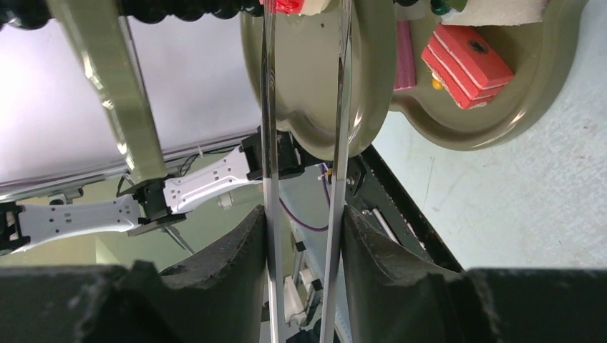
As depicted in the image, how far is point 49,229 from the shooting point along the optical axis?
1.500 feet

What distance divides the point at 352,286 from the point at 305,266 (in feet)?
2.94

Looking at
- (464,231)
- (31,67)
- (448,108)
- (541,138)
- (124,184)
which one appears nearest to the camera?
(541,138)

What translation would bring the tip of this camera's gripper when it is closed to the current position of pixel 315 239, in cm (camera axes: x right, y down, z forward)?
(2.5, 15.7, 65.6)

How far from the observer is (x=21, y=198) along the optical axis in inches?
28.73

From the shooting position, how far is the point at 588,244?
0.21 m

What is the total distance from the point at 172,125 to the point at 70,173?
0.28 metres

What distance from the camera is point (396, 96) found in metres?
0.34

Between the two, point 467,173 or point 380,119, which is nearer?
point 380,119

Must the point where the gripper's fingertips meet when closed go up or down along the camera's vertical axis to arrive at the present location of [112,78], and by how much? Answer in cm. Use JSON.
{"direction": "up", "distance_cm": 5.4}

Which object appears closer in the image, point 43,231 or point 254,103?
point 43,231

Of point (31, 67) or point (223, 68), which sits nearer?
point (31, 67)

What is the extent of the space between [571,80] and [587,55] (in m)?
0.02

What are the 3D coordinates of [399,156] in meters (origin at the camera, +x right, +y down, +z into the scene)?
(0.115, -0.020, 0.380)

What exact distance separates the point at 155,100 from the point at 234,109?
187 mm

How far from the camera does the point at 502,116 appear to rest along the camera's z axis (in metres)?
0.23

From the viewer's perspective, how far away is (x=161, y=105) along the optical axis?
725 mm

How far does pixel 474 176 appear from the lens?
0.927 ft

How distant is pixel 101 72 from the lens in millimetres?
114

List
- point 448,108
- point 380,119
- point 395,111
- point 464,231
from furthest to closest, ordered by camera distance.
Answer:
1. point 395,111
2. point 464,231
3. point 448,108
4. point 380,119

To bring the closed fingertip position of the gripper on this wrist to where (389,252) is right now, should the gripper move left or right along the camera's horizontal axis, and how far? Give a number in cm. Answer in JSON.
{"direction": "right", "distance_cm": 2.4}

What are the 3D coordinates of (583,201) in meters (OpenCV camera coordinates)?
(0.186, 0.020, 0.204)

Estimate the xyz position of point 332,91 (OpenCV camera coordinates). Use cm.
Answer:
(1.7, -5.3, 20.4)

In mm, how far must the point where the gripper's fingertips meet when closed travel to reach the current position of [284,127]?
134

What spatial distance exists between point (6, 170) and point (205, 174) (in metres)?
0.53

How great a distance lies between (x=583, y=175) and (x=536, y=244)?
6.9 centimetres

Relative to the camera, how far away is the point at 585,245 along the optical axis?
210 millimetres
